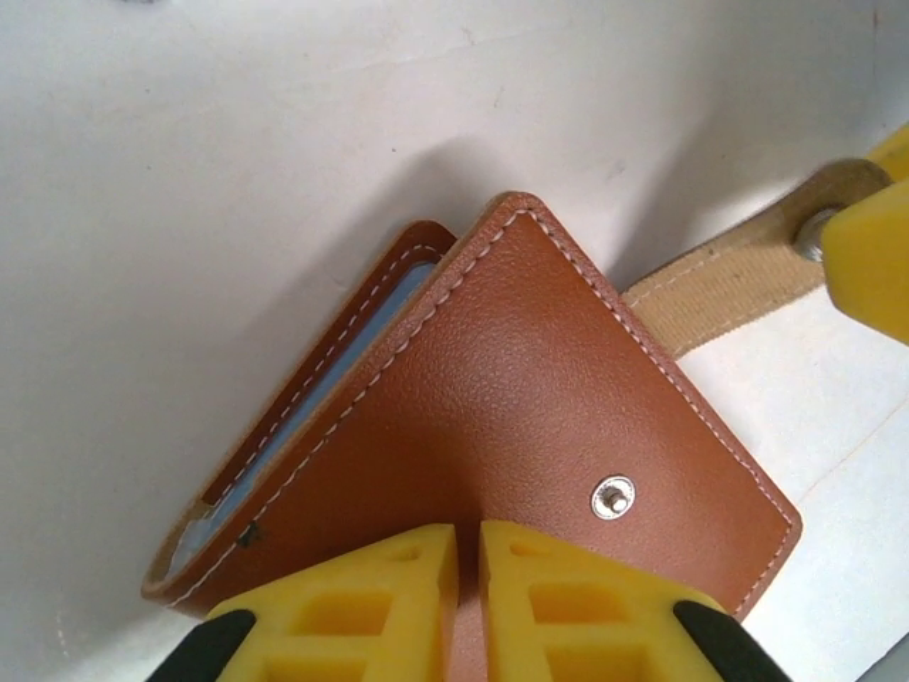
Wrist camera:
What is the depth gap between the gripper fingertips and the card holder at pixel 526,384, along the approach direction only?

7 mm or so.

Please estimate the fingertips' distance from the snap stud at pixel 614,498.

Around 29 mm, I'd say.

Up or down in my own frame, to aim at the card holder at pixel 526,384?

Move the hand up.

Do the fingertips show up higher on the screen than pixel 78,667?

Yes.

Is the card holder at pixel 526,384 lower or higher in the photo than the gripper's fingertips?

The card holder at pixel 526,384 is higher in the photo.

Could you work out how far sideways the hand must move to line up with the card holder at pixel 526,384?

About 10 mm to the right.

